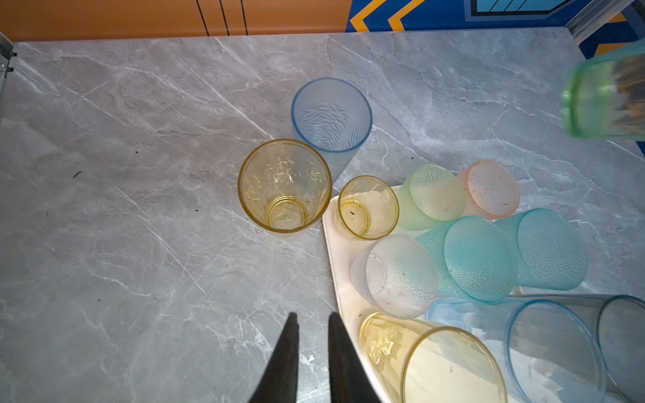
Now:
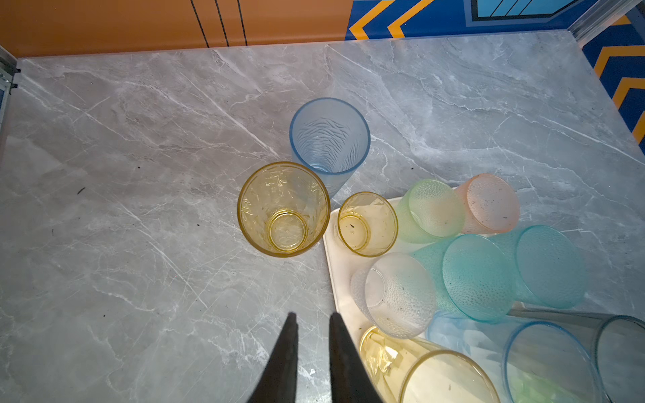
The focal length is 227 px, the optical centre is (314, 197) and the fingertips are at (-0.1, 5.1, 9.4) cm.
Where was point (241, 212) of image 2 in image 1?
[241, 188]
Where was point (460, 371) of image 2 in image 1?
[462, 351]
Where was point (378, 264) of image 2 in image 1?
[378, 249]
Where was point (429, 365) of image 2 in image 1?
[432, 343]
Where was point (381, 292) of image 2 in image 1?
[381, 279]
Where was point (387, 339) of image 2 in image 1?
[388, 322]
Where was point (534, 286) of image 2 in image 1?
[535, 268]
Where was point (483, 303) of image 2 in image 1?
[484, 286]
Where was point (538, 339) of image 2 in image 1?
[540, 319]
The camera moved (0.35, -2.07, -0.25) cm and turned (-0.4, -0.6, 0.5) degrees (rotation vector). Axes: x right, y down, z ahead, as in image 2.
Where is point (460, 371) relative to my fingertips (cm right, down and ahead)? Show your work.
Match in image 1: (462, 351)
Lens distortion: small
With the camera's turn undone = (462, 351) rotated by (0.4, 0.6, -0.5) degrees = (466, 348)
Disparity in y = 348 - 371 = -23 px
Pixels from centre = 348 - 197 = 151 px
Depth = (focal length × move down - pixels from centre × move ahead) / disparity = (227 × (-2.07) - 151 × (-0.25)) / (-23) = (-469.89 - (-37.75)) / (-23) = -432.14 / (-23) = 18.8 cm
Right of the camera ≈ 12.1 cm
Down from the camera ≈ 13.5 cm
Offset = (right, down, depth) - fingertips = (12.1, 13.5, 18.8) - (-0.1, 5.1, 9.4) = (12.2, 8.4, 9.4) cm
Would the fingertips close on that exact spot? no
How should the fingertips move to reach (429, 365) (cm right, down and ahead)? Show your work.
Match in image 1: (432, 343)
Lens distortion: small
With the camera's turn undone = (432, 343) rotated by (0.4, 0.6, -0.5) degrees = (436, 341)
Disparity in y = 341 - 365 = -24 px
Pixels from centre = 341 - 197 = 144 px
Depth = (focal length × move down - pixels from centre × move ahead) / disparity = (227 × (-2.07) - 144 × (-0.25)) / (-24) = (-469.89 - (-36)) / (-24) = -433.89 / (-24) = 18.1 cm
Right of the camera ≈ 9.3 cm
Down from the camera ≈ 12.6 cm
Offset = (right, down, depth) - fingertips = (9.3, 12.6, 18.1) - (-0.1, 5.1, 9.4) = (9.4, 7.5, 8.7) cm
Would the fingertips close on that exact spot? no
